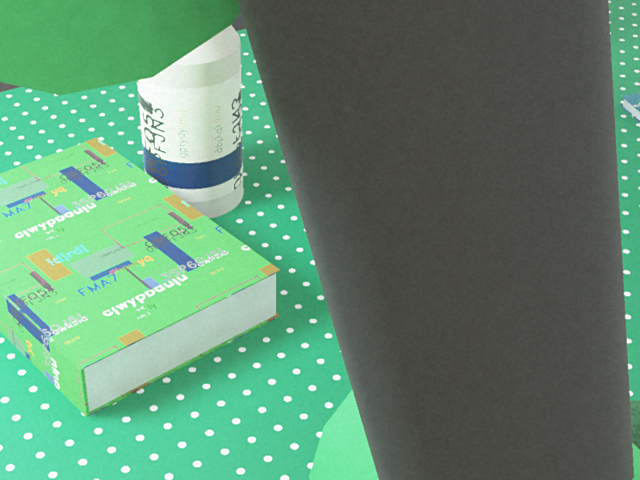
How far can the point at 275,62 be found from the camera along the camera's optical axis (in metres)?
0.253

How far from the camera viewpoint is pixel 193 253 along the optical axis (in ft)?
2.347

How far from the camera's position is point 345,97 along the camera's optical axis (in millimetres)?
245

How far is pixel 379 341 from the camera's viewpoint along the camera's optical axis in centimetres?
30.2

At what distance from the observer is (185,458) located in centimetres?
62.5

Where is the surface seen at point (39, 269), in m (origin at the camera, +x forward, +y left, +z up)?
(0.699, 0.167, -0.018)

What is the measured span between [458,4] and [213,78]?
0.536 m

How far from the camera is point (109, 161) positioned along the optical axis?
31.50 inches

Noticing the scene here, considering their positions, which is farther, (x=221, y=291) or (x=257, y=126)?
(x=257, y=126)

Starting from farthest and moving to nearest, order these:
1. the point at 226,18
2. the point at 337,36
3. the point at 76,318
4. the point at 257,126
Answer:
the point at 257,126 > the point at 76,318 > the point at 226,18 > the point at 337,36

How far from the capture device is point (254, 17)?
0.253m

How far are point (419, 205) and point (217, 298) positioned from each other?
429 millimetres

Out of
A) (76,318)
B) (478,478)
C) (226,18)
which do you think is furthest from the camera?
(76,318)

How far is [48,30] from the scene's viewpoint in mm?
276

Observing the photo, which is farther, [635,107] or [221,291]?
[635,107]

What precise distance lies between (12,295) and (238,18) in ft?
4.412

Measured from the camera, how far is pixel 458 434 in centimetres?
31.5

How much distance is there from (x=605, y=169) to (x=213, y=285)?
431 millimetres

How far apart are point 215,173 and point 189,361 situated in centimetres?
15.6

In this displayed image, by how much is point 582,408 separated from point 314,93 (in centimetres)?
12.5

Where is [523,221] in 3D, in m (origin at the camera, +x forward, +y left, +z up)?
(0.265, -0.046, 0.004)

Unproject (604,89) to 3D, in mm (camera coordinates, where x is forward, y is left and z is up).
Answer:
(268, -65, 34)

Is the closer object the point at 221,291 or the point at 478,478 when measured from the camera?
the point at 478,478
